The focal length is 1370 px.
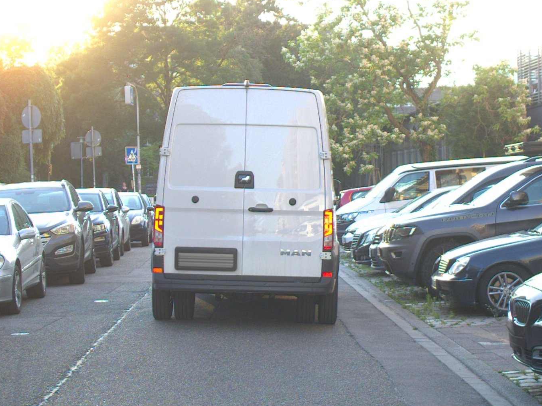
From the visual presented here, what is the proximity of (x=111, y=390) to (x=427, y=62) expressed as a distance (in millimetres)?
52078

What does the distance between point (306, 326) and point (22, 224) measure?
4.51 metres

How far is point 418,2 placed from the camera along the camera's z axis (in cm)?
6388

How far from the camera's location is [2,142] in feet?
141

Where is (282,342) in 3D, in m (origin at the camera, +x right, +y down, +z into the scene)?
(0.11, 1.36, 13.49)

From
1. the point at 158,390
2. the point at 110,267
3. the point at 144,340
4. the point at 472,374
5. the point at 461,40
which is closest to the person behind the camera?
the point at 158,390

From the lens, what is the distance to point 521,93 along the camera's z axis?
73856 mm

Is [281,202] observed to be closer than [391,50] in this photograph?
Yes

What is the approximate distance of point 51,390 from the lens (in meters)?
10.1

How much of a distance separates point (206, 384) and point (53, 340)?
142 inches

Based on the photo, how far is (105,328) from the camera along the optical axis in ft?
48.7

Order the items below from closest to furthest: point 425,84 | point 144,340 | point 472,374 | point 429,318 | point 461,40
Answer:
point 472,374 → point 144,340 → point 429,318 → point 461,40 → point 425,84

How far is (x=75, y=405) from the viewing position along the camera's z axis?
9390mm

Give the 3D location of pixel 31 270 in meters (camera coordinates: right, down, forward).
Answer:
(-2.95, 0.83, 16.93)

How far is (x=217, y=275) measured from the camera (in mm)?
14024

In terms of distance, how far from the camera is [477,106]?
73.4 m

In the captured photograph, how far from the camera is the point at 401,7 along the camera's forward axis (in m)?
64.6

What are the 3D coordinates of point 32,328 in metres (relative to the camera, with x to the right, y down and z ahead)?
(-2.59, 1.35, 14.90)

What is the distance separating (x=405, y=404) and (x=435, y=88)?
5577 cm

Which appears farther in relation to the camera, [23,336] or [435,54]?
[435,54]

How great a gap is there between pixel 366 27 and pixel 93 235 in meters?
38.6

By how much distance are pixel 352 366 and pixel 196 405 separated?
237 cm

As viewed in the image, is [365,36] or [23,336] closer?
[23,336]
